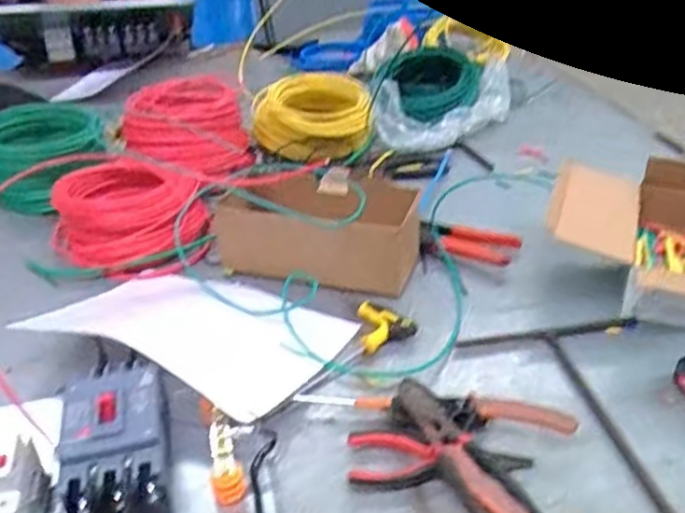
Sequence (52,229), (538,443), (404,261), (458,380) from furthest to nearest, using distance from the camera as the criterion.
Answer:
(52,229)
(404,261)
(458,380)
(538,443)

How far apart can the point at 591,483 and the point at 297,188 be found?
46.7 centimetres

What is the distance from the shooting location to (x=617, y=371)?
2.188ft

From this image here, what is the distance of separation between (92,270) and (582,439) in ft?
1.895

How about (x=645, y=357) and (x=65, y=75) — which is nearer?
(x=645, y=357)

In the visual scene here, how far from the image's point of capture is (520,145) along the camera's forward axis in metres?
1.114

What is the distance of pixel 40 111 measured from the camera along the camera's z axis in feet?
3.435

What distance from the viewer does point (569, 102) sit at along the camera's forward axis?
4.124 ft

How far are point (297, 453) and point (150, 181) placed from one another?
45.2cm

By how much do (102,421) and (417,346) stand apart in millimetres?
314

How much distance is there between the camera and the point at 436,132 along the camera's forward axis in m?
1.082

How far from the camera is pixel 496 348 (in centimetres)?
70.0

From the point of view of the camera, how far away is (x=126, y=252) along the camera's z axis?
2.758ft

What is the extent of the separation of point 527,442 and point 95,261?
0.539 m

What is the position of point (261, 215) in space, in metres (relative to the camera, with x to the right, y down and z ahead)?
(-0.091, -0.046, 0.789)

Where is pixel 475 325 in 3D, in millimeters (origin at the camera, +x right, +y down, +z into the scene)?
(142, 73, 742)

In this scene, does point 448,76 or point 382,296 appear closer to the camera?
point 382,296

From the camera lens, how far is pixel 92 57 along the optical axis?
59.53 inches

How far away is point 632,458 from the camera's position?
0.578 metres

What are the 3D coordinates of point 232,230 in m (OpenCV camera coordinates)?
(-0.127, -0.030, 0.804)

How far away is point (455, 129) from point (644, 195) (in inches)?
13.22

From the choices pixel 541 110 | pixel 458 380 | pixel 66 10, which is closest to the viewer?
pixel 458 380
